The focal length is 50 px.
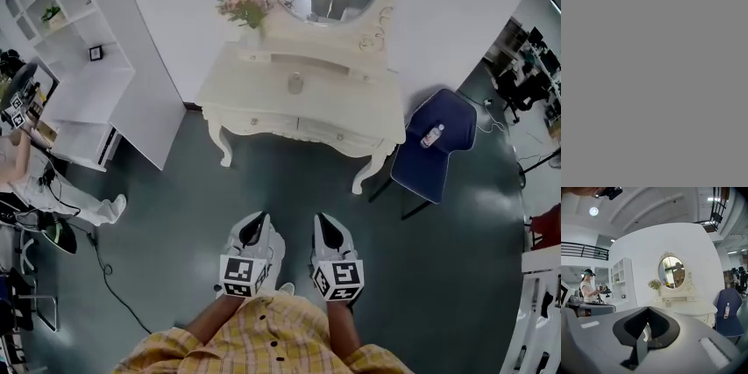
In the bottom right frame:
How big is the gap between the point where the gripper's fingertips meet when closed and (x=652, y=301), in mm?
973

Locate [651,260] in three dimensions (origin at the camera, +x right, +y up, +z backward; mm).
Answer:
(-67, 407, -1103)

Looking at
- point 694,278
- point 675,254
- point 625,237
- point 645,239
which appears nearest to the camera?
point 694,278

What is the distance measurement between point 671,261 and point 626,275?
1067 millimetres

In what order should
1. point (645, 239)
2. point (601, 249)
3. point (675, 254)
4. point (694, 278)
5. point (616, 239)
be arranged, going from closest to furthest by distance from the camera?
point (694, 278)
point (675, 254)
point (645, 239)
point (601, 249)
point (616, 239)

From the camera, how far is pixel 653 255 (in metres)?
1.070

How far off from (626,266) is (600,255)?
3080mm

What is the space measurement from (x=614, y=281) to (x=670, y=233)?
199.2 centimetres

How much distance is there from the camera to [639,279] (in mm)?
1288

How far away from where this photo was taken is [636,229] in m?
2.871

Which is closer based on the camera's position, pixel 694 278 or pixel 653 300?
pixel 694 278

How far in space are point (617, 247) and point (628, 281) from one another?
1942mm

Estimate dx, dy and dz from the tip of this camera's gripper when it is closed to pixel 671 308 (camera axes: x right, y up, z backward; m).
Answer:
(0.241, -0.300, -0.534)

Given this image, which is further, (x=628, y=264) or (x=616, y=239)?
(x=616, y=239)

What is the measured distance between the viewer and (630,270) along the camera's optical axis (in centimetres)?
139.1

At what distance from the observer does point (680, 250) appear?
81.7 centimetres

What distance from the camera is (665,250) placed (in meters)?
0.943

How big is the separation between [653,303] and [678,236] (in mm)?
1280

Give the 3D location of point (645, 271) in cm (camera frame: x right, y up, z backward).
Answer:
(-20.4, 19.1, -119.2)

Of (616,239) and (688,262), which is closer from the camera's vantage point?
(688,262)

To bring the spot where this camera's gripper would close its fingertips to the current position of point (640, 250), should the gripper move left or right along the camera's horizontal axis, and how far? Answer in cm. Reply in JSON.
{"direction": "left", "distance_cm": 33.1}

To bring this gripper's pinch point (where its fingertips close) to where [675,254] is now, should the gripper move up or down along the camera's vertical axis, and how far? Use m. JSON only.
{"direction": "up", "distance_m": 0.489}

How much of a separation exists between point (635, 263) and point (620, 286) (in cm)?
99.8

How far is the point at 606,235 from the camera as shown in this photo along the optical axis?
247.2cm

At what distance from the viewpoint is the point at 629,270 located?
134.9 cm

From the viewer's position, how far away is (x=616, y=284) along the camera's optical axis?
1.547m

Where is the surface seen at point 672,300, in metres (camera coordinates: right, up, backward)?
(0.303, -0.322, -0.877)
